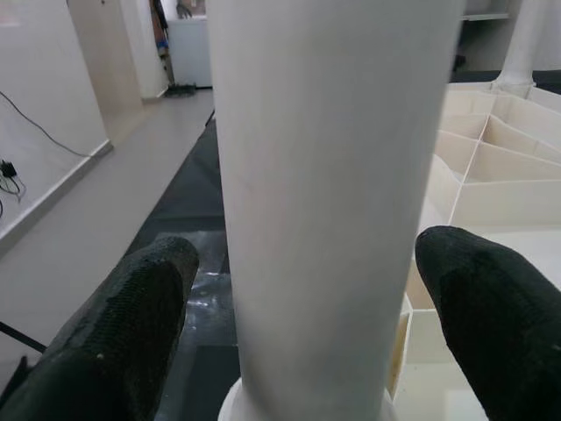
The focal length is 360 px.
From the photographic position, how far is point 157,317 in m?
0.072

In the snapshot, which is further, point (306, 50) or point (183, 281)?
point (183, 281)

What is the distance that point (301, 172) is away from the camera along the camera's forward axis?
64 mm

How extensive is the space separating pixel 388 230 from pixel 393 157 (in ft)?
0.053

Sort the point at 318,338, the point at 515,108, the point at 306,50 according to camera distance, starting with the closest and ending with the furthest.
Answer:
the point at 306,50
the point at 318,338
the point at 515,108

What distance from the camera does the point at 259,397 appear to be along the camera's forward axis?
9.8 cm

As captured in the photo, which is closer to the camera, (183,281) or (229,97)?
(229,97)

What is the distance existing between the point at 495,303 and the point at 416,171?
29 millimetres

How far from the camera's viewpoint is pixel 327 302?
7.3 centimetres

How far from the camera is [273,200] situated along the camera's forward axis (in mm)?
69

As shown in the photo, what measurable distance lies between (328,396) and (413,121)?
0.214ft

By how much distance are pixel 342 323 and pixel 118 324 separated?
4.3 cm

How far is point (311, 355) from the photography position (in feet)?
0.259

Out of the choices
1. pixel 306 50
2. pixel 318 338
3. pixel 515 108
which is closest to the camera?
pixel 306 50

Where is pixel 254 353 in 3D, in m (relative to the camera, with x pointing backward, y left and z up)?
(-0.089, 0.007, -0.035)

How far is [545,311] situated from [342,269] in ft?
0.115

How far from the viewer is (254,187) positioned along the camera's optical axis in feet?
0.230

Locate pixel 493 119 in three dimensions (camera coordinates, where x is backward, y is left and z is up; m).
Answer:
(-0.456, -0.268, 0.114)

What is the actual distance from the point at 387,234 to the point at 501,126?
45.9cm

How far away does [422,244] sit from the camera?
9.8 cm

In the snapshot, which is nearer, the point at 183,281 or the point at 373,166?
the point at 373,166

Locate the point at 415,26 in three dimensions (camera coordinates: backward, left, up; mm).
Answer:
(-55, -20, 28)

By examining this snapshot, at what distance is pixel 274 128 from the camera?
0.204ft
